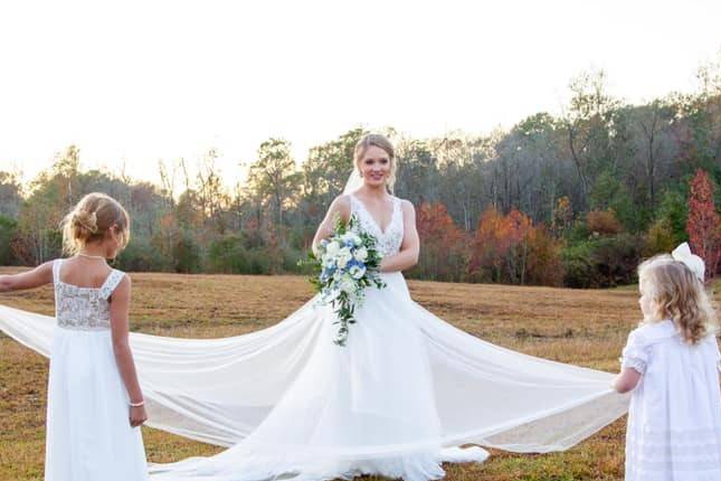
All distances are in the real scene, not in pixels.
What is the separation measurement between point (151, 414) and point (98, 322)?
2.37 meters

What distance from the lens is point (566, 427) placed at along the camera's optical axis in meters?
6.98

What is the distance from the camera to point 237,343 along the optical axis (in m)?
7.87

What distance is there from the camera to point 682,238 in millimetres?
63403

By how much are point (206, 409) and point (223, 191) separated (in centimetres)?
6612

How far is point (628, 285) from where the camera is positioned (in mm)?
59705

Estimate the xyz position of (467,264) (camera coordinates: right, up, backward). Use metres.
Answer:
(7.10, -1.61, -57.62)

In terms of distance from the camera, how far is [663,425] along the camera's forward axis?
5.21 meters

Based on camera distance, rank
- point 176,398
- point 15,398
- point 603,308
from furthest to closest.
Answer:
point 603,308 > point 15,398 > point 176,398

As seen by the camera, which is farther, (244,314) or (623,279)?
(623,279)

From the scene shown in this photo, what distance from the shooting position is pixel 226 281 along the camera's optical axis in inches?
1484

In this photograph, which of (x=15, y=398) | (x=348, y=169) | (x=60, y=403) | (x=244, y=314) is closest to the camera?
(x=60, y=403)

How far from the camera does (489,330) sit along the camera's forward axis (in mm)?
24121

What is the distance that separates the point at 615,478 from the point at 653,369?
2.31 meters

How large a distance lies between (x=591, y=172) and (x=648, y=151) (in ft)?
16.6

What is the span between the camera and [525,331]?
2382cm

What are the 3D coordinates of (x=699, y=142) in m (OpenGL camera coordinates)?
(29.43, 8.45, -77.03)

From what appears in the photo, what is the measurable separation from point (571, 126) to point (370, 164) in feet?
252

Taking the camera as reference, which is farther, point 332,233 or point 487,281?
point 487,281

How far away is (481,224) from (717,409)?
201ft

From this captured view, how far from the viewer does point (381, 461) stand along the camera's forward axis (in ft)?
23.9

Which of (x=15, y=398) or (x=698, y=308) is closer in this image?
(x=698, y=308)

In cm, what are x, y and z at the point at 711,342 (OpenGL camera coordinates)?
(217, -64, -541)
